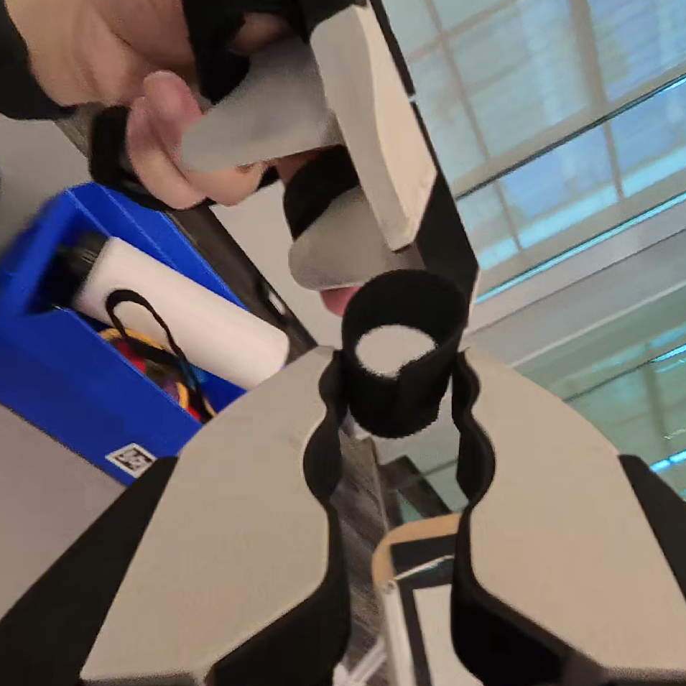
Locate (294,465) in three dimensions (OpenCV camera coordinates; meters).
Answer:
(-0.007, 0.020, 0.092)

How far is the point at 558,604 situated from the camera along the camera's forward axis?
2.57 inches

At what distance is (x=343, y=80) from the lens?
0.446ft

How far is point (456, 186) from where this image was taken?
327.6 centimetres

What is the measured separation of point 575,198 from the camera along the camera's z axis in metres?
3.394

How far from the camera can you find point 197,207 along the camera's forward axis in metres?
3.049

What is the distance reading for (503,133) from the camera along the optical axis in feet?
10.202

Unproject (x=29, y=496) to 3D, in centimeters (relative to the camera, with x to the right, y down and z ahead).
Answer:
(-20.6, 10.6, 41.2)

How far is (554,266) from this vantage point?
3626mm

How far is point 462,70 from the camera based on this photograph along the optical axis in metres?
2.905

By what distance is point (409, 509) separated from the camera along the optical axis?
3.950 metres
